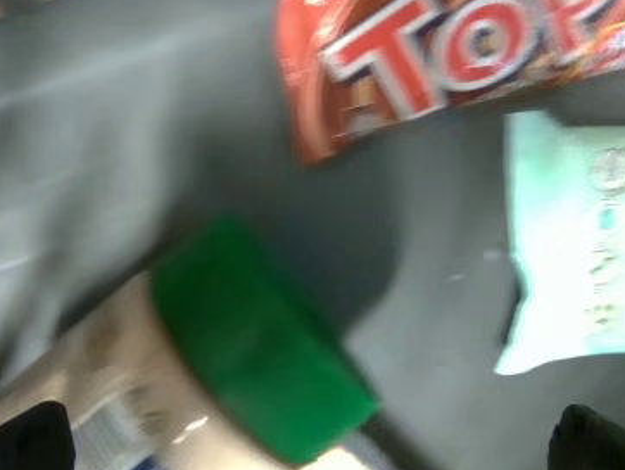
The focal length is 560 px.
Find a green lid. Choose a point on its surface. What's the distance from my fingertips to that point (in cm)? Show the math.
Where the fingertips would meet: pixel (302, 434), depth: about 9.5 cm
Green lid: pixel (256, 344), depth: about 11.9 cm
Forward = object depth - fingertip depth = 11.9 - 9.5 = 2.4 cm
Right of the fingertips: about -1.0 cm
Down from the fingertips: about -1.1 cm
Total distance = sqrt(forward^2 + right^2 + down^2) = sqrt(2.4^2 + (-1.0)^2 + (-1.1)^2) = 2.8 cm
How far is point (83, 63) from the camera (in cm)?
15.9
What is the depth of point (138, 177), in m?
0.168
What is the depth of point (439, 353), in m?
0.193
